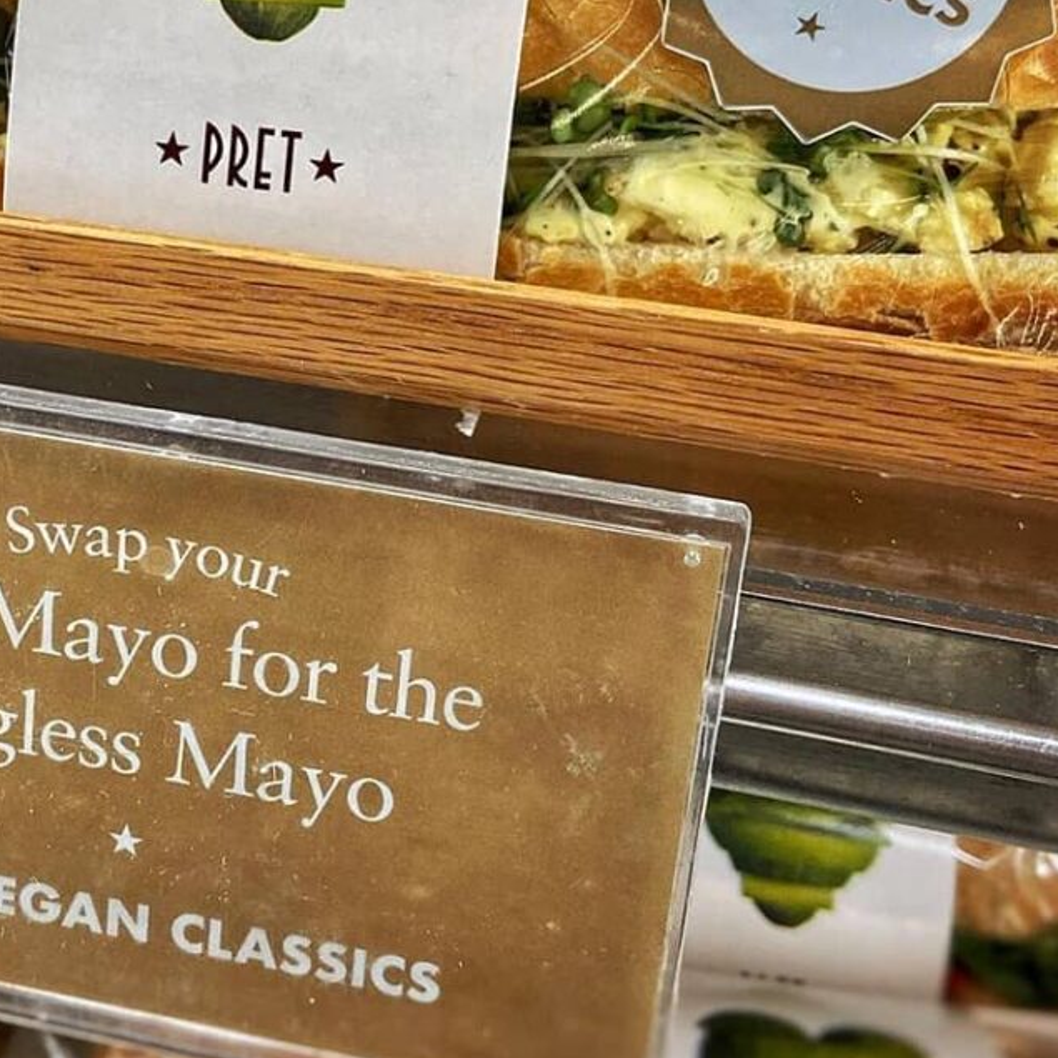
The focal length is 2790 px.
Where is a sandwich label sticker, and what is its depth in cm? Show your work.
Location: (272, 40)
Endpoints: (22, 30), (519, 50)
Apparent span = √((519 − 22)² + (50 − 30)²) = 497 px
Actual span ≈ 7.4 cm
Distance from the camera = focal length × actual span ÷ apparent span = 2790 × 7.4 ÷ 497 = 41.5 cm
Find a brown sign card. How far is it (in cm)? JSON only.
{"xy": [184, 723], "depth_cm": 39.5}
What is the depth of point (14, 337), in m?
0.42
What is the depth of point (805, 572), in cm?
39.8
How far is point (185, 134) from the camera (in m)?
0.41
